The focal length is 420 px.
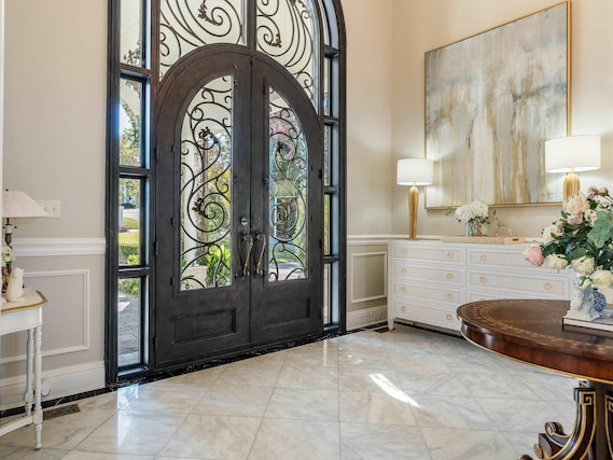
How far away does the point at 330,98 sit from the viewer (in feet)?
14.0

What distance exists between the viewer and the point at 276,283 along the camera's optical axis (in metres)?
3.74

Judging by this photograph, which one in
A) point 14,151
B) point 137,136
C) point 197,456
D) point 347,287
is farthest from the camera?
point 347,287

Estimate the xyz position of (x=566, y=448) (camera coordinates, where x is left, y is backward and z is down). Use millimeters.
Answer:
(-1066, -1751, 898)

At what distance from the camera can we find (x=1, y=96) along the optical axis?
5.14 ft

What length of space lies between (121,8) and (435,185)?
3.13m

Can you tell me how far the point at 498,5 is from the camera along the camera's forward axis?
388cm

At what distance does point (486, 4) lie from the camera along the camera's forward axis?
397 centimetres

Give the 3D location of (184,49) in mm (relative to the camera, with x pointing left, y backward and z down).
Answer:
(925, -3214, -1375)

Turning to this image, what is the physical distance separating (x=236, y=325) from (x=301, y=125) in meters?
1.89

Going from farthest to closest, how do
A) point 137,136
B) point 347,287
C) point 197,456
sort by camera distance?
point 347,287, point 137,136, point 197,456

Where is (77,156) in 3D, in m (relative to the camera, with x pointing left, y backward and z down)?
(1.47, -2.70, -0.47)

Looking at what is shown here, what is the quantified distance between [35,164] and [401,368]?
112 inches

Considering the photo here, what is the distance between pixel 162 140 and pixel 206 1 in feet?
4.03

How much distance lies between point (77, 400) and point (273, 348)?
1.56 metres

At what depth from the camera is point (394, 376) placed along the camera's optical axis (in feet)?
9.96

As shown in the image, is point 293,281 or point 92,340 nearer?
point 92,340

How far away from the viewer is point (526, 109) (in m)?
3.64

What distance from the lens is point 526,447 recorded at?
2.07 meters

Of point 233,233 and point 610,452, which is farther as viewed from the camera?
point 233,233

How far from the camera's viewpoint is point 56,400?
2590 millimetres

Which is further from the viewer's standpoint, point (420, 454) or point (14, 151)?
point (14, 151)

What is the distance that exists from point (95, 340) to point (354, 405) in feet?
5.69
